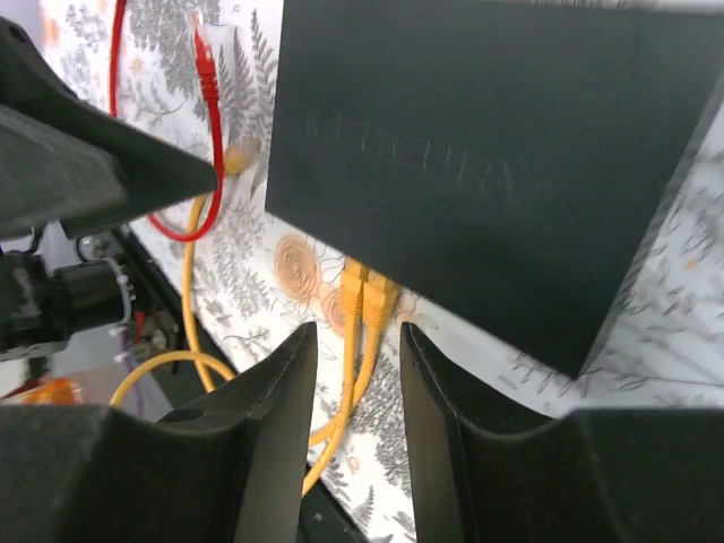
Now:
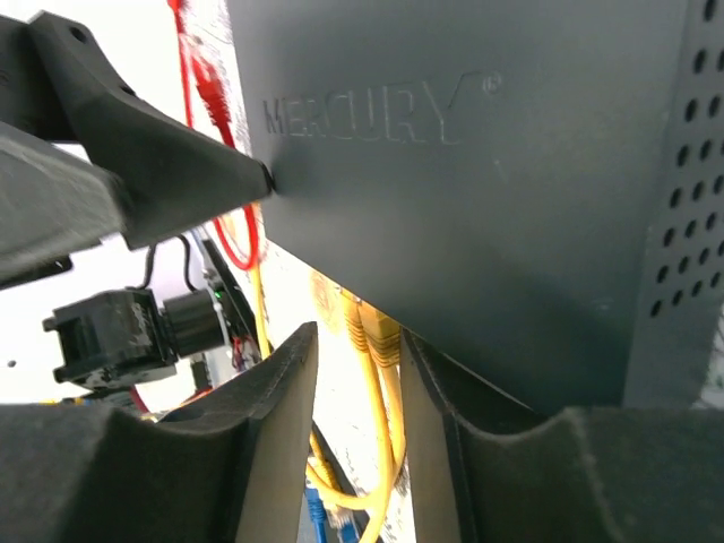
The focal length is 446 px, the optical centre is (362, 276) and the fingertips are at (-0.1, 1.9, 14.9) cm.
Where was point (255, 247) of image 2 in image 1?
[210, 221]
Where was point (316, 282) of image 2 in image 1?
[287, 255]
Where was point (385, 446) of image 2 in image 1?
[349, 390]
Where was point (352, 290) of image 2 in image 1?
[373, 267]
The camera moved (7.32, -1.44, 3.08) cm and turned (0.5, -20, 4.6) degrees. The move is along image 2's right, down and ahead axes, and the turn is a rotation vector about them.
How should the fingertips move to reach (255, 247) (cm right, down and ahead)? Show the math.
In image 1: (210, 221)
Lens distortion: small
Corrected for the turn = (210, 221) rotated by (-0.5, 20, -4.6) degrees = (368, 233)
Parallax in x = 368 - 255 = 113 px
Pixels from centre = 368 - 362 = 6 px
Depth = (focal length × move right - pixels from centre × move ahead) / parallax = (446 × 7.32 - 6 × 3.08) / 113 = (3264.72 - 18.48) / 113 = 3246.24 / 113 = 28.7 cm
Right of the camera = (x - centre x) × depth / focal length = (255 - 362) × 28.7 / 446 = -6.9 cm
Down from the camera = (y - centre y) × depth / focal length = (247 - 276) × 28.7 / 446 = -1.9 cm
Offset = (right, down, depth) - fingertips = (-6.9, -1.9, 28.7) - (-0.1, 1.9, 14.9) = (-6.8, -3.8, 13.8) cm
Between the fingers? no
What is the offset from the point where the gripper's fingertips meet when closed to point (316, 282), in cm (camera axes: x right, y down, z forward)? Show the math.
In image 1: (287, 255)
Lens distortion: small
Corrected for the turn = (287, 255) rotated by (-0.5, 20, -4.6) degrees = (443, 259)
Parallax in x = 443 - 316 = 127 px
Pixels from centre = 443 - 362 = 81 px
Depth = (focal length × move right - pixels from centre × move ahead) / parallax = (446 × 7.32 - 81 × 3.08) / 127 = (3264.72 - 249.48) / 127 = 3015.24 / 127 = 23.7 cm
Right of the camera = (x - centre x) × depth / focal length = (316 - 362) × 23.7 / 446 = -2.4 cm
Down from the camera = (y - centre y) × depth / focal length = (282 - 276) × 23.7 / 446 = 0.3 cm
Offset = (right, down, depth) - fingertips = (-2.4, 0.3, 23.7) - (-0.1, 1.9, 14.9) = (-2.3, -1.6, 8.8) cm
Between the fingers? no
